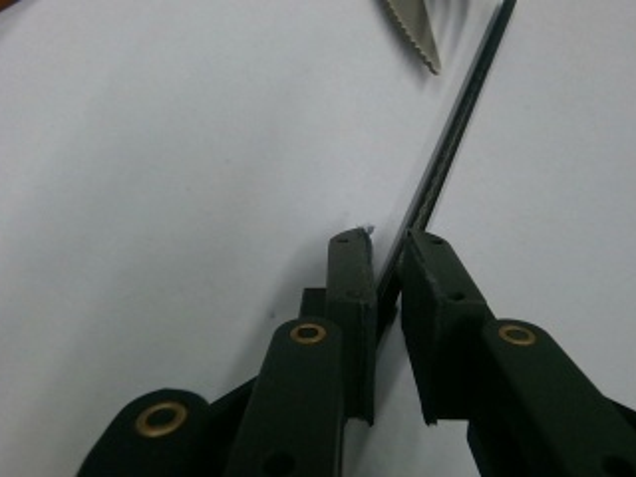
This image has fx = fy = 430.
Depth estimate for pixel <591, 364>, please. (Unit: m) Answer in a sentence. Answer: As far as I can tell, pixel <591, 364> is 0.115 m from the camera.
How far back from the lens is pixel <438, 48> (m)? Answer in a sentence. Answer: Looking through the camera, pixel <438, 48> is about 0.145 m away.
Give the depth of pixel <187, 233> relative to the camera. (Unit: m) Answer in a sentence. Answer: Looking through the camera, pixel <187, 233> is about 0.120 m away.
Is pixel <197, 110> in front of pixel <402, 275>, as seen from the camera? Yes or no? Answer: No.
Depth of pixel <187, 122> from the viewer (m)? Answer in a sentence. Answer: The estimated depth of pixel <187, 122> from the camera is 0.131 m.
